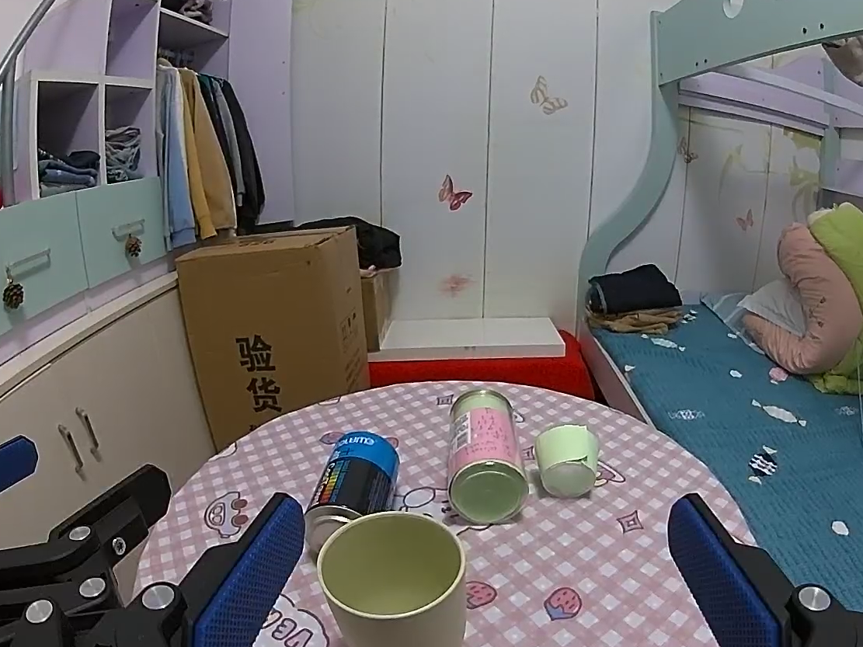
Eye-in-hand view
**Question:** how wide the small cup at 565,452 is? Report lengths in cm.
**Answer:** The small cup at 565,452: about 5.6 centimetres.

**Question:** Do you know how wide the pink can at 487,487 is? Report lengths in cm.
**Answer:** 6.1 centimetres, roughly.

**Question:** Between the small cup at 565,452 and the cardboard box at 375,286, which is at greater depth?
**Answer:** That's the cardboard box.

